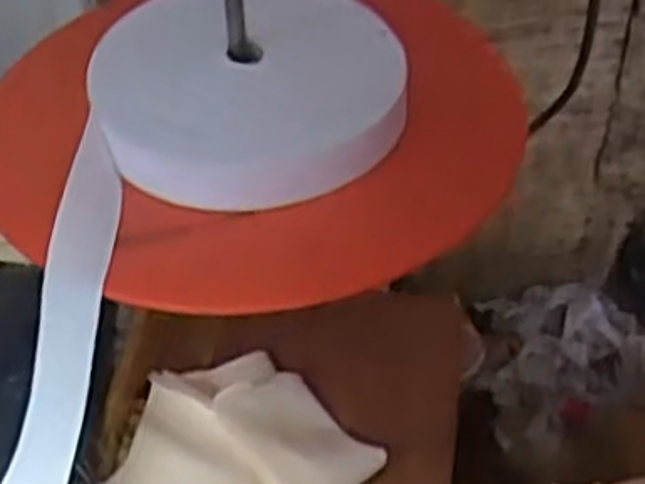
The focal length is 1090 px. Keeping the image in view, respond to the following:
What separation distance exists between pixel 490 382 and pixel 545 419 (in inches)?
2.81

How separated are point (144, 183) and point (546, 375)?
0.83 metres

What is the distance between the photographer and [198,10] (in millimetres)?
506

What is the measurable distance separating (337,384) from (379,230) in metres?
0.09

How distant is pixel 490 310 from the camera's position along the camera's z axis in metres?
1.27

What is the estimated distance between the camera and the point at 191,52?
47.6 cm

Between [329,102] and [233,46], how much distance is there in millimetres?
54

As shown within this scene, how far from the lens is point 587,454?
110.9 centimetres

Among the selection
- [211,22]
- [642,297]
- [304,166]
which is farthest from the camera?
[642,297]

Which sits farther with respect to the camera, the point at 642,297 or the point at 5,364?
the point at 642,297

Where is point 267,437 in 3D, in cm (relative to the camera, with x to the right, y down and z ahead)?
(-2.3, 8.1, 45.1)

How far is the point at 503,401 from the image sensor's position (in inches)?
46.44

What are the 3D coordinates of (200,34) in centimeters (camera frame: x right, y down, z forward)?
(-5.5, -9.4, 48.8)

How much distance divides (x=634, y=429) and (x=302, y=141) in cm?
77.3

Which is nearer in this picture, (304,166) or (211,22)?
(304,166)

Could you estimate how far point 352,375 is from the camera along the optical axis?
49.1 centimetres

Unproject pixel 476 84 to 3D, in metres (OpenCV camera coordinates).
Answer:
(0.067, -0.069, 0.488)

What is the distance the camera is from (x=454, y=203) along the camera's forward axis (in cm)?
43.3

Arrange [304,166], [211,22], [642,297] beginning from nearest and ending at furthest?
[304,166] → [211,22] → [642,297]

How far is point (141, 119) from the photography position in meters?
0.44

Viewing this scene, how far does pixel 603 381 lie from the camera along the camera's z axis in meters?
1.21

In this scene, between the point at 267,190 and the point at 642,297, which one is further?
the point at 642,297

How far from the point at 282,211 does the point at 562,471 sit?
0.74m
